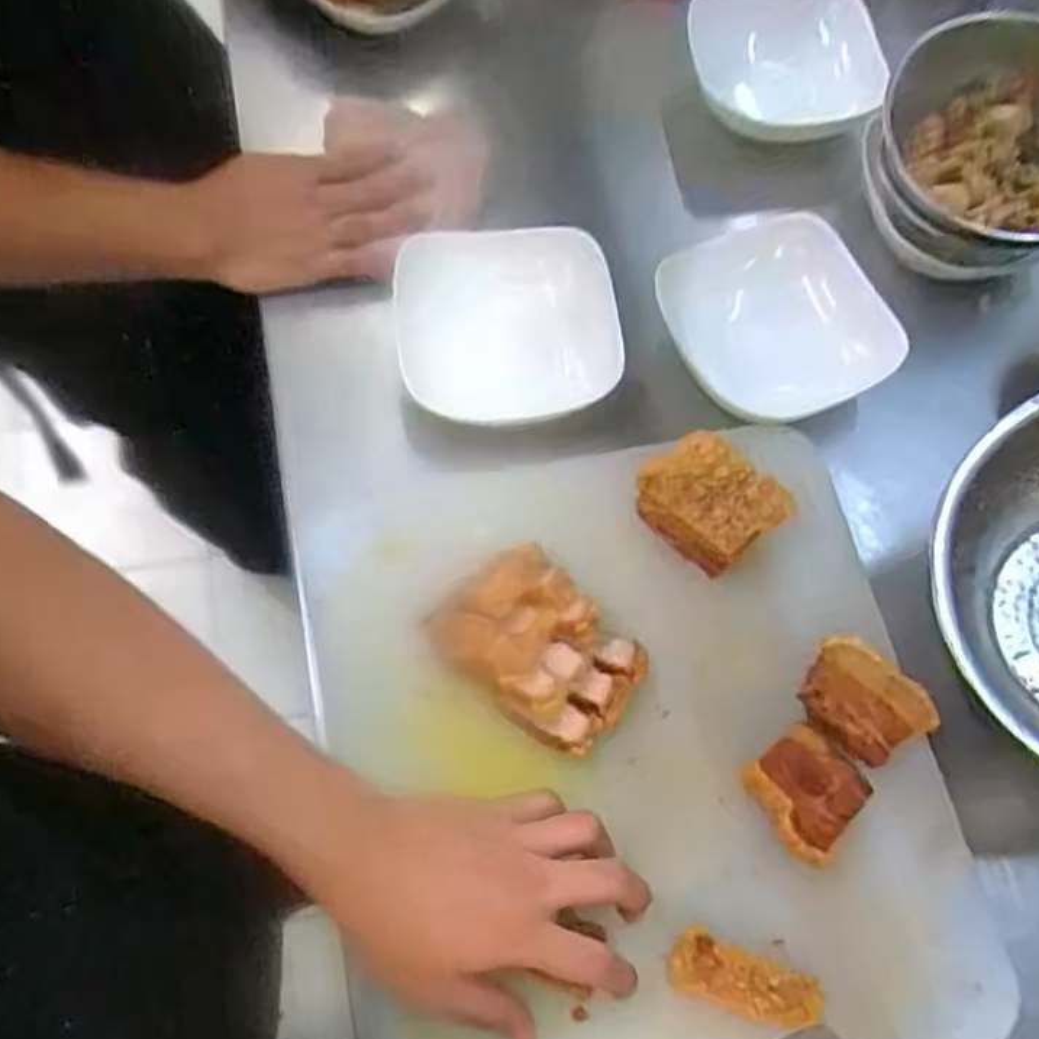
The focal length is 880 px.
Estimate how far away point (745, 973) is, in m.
0.462
